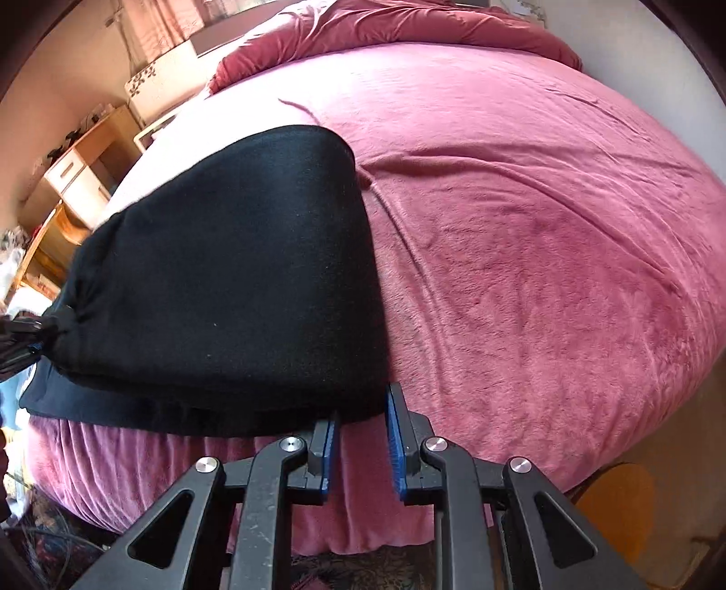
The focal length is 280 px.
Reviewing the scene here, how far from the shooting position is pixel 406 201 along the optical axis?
191mm

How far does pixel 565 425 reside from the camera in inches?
4.33

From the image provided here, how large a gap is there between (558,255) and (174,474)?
29.2cm

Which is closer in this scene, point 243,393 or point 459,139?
point 243,393

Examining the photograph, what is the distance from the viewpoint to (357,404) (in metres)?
0.100

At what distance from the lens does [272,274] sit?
0.112 meters

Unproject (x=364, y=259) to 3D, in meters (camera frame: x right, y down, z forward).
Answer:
(0.002, -0.026, 0.128)

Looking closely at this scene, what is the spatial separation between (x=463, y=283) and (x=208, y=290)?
13.7cm

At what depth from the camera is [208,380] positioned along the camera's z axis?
9.4 centimetres

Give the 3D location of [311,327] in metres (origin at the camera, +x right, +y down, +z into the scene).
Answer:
(-0.018, 0.004, 0.101)

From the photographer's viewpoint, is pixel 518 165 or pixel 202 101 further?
pixel 202 101

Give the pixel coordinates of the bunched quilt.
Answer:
(408, 27)

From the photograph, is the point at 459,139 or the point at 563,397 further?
the point at 459,139

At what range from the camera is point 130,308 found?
125mm

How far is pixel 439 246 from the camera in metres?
0.169

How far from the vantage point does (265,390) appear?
91mm

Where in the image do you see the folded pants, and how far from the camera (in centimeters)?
(226,282), 11.3 centimeters

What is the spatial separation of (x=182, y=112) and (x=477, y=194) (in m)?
1.140

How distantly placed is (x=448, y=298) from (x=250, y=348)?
0.109 meters

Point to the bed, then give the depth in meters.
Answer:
(544, 250), 0.156 meters
